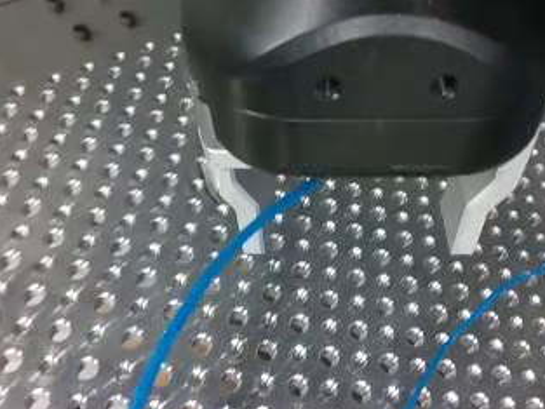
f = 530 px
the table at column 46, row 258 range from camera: 23.9 cm
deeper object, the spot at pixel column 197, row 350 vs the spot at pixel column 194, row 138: the spot at pixel column 194, row 138
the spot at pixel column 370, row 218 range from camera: 28.5 cm
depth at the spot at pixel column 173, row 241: 25.6 cm
